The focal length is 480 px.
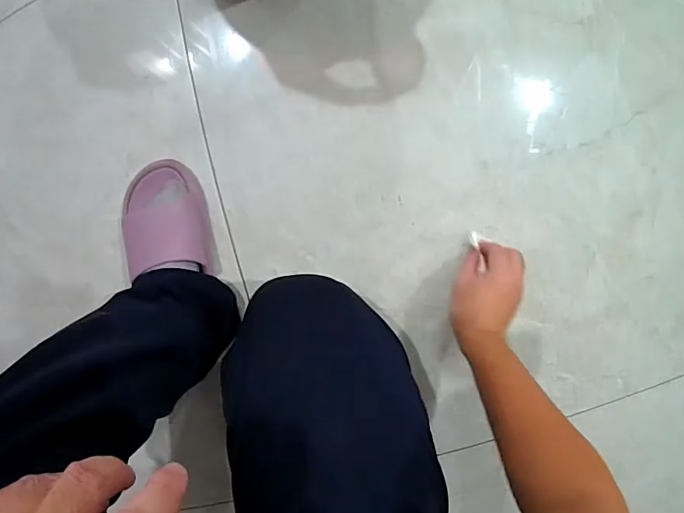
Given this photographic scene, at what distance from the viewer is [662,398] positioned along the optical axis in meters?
0.643

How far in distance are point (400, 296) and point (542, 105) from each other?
309 millimetres

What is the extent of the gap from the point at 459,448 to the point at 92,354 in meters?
0.507

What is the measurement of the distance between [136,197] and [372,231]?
0.957ft

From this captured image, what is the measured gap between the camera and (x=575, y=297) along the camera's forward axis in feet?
1.995

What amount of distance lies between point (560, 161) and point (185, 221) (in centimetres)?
46.8

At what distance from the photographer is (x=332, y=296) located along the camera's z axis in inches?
16.81

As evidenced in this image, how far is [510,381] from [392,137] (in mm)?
309

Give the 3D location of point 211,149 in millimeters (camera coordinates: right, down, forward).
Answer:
(-157, -131, 554)

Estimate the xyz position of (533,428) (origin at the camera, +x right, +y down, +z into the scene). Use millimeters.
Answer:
(172, 151, 384)

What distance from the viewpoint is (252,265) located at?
0.583m

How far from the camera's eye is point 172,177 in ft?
1.760

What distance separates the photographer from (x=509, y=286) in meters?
0.508

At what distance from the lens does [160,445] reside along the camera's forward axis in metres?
0.627

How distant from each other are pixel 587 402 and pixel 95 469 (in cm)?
69.5

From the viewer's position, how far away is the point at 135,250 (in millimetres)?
535

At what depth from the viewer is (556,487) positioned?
32.9cm

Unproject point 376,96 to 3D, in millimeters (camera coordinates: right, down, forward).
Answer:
(37, -192, 548)
